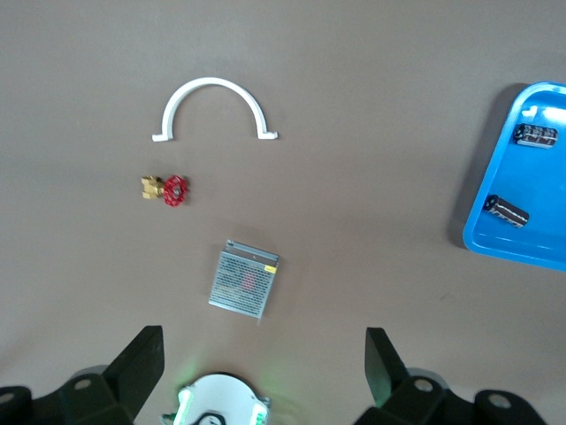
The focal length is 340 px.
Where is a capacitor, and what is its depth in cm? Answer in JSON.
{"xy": [496, 205], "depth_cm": 52.8}
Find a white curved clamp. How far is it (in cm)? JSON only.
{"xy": [191, 86], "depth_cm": 52.3}
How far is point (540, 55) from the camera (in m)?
0.48
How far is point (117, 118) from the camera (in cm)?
56.7
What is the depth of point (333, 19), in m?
0.49
